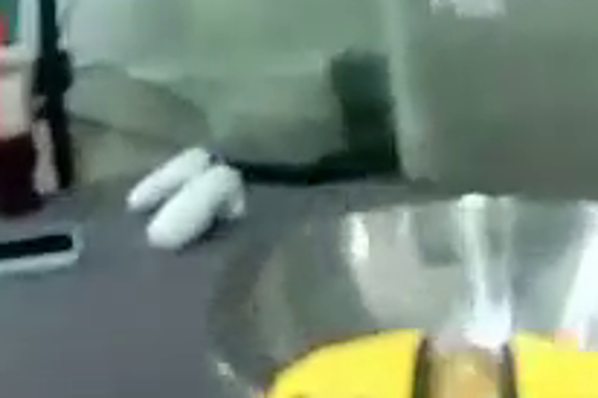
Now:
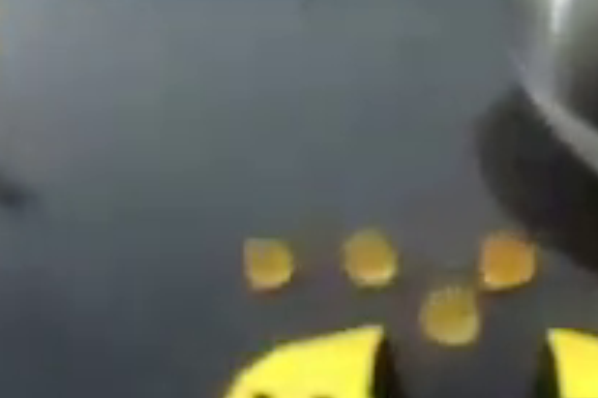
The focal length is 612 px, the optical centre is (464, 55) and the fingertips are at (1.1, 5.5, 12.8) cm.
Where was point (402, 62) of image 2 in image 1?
[189, 336]
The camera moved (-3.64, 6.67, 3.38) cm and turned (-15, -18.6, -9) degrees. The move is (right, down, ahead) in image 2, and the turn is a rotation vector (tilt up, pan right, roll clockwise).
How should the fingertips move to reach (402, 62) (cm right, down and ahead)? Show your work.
Match in image 1: (189, 336)
Lens distortion: too large to triangulate
Estimated depth ≈ 32.8 cm
Right of the camera = (x − centre x) × depth ÷ focal length = (402 − 464) × 32.8 ÷ 612 = -3.3 cm
Down from the camera = (y − centre y) × depth ÷ focal length = (62 − 55) × 32.8 ÷ 612 = 0.4 cm
Offset = (right, down, depth) − fingertips = (-3.3, 0.4, 32.8) − (1.1, 5.5, 12.8) = (-4.4, -5.1, 20.0) cm
Between the fingers? no
